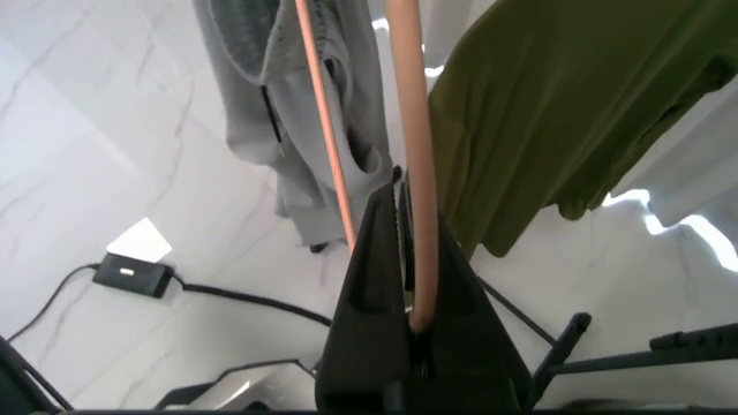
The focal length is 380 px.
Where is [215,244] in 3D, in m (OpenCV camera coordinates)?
(-0.476, 0.126, 1.187)

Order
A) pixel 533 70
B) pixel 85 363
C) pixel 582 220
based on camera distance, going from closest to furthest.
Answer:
pixel 533 70 → pixel 85 363 → pixel 582 220

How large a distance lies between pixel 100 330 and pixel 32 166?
68.4 centimetres

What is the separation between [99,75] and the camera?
151.6cm

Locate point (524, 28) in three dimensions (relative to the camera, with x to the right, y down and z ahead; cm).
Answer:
(13.3, -14.8, 31.2)

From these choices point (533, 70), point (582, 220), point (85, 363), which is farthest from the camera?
point (582, 220)

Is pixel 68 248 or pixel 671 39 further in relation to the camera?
pixel 68 248

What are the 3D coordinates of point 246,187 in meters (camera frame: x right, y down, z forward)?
(-0.415, -0.062, 1.309)

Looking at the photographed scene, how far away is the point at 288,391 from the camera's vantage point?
78.5 centimetres

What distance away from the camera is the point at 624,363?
0.69 metres

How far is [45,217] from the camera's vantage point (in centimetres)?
119.8

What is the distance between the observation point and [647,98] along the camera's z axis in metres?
0.46

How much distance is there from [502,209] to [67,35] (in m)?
1.98

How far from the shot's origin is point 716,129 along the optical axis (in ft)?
3.08

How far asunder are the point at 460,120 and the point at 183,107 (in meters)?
1.38

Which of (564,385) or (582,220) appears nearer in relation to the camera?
(564,385)

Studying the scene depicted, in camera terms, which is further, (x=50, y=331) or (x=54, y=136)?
(x=54, y=136)

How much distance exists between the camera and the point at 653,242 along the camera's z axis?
118.1 centimetres

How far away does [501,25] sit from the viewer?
12.21 inches

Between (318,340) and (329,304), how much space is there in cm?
10.7

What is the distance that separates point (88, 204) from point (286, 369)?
0.93 metres

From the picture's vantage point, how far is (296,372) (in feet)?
2.62

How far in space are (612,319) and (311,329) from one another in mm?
872
